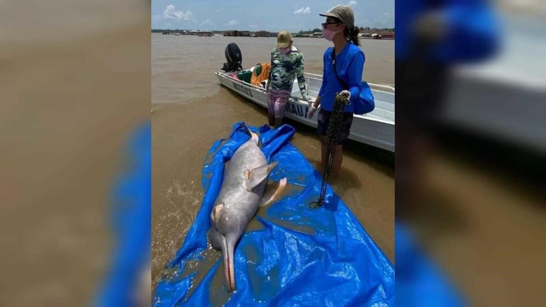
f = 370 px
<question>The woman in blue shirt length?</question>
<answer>approx. 1.44 m</answer>
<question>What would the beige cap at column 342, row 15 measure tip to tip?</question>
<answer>approx. 0.28 m</answer>
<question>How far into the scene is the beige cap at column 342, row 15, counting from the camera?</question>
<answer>approx. 2.97 m</answer>
